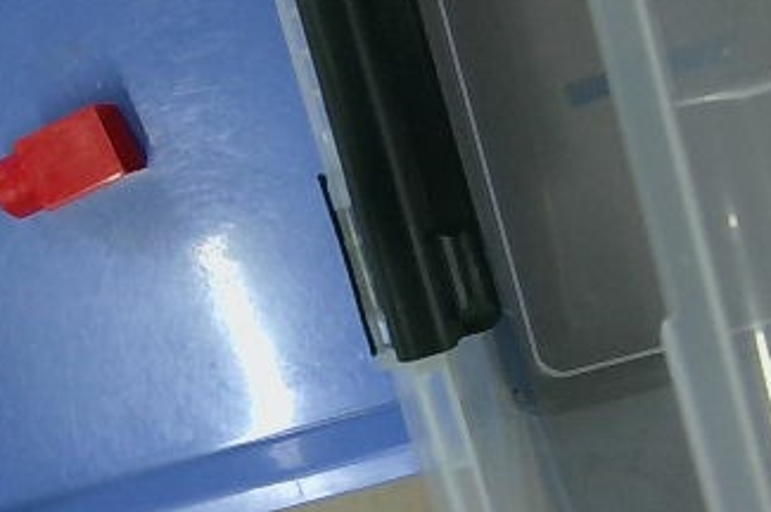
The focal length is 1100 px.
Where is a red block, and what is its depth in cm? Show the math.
Location: (86, 150)
Edges: (46, 127), (78, 196)
Size in the image = √((78 - 46)² + (196 - 127)²) = 76 px
Actual size ≈ 3.1 cm
Depth = focal length · actual size / size in the image = 1100 · 3.1 / 76 = 44.9 cm
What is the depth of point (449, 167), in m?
0.302
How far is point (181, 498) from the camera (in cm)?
47.2
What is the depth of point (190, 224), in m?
0.476
